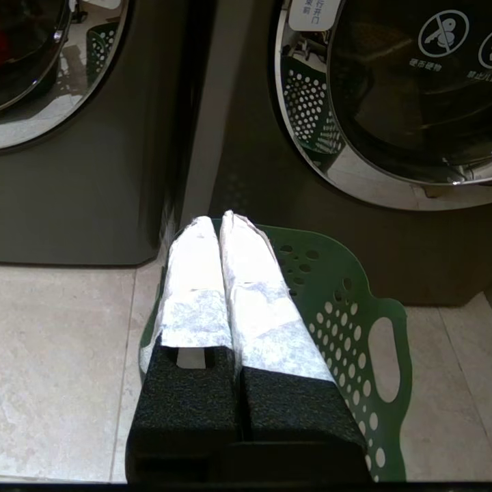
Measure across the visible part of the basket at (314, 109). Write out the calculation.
True size ≈ 5.5 cm
Edges: (288, 117), (329, 106)
Size in pixels = sqrt((329 - 288)^2 + (117 - 106)^2) = 42 px
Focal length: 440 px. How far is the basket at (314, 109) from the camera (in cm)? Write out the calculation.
Distance = focal length * true size / size in pixels = 440 * 5.5 / 42 = 57.6 cm
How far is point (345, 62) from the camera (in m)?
0.548
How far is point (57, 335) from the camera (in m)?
0.840
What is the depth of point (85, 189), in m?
0.757
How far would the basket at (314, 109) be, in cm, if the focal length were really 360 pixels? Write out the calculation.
Distance = focal length * true size / size in pixels = 360 * 5.5 / 42 = 47.1 cm
